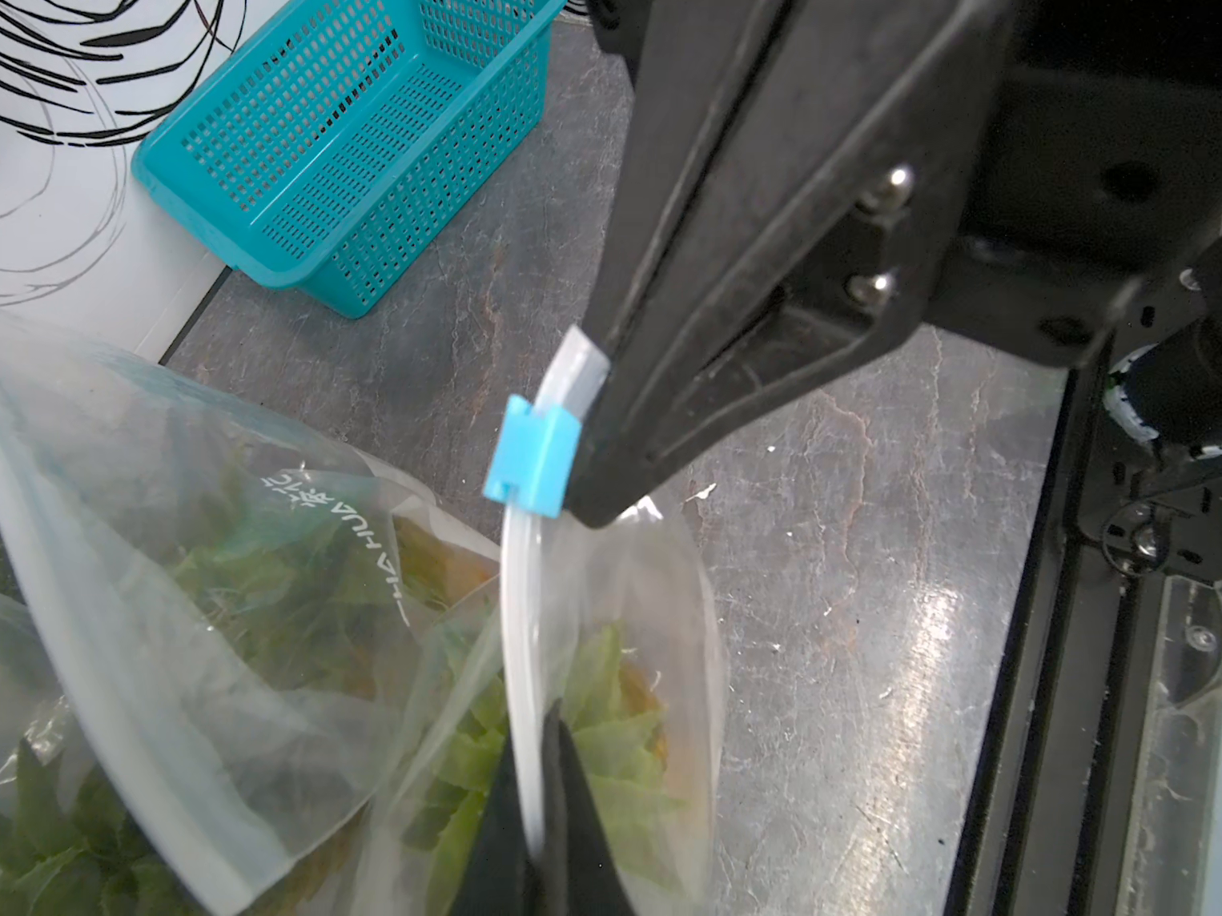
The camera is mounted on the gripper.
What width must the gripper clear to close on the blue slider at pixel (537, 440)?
A grasp on the blue slider at pixel (537, 440) requires a jaw opening of about 1.1 centimetres.
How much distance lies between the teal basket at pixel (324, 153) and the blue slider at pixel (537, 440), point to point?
distance from the teal basket at pixel (324, 153) to the blue slider at pixel (537, 440) is roughly 63.6 centimetres
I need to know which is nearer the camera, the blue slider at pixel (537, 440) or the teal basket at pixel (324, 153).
Between the blue slider at pixel (537, 440) and the teal basket at pixel (324, 153), the one that comes first in depth is the blue slider.
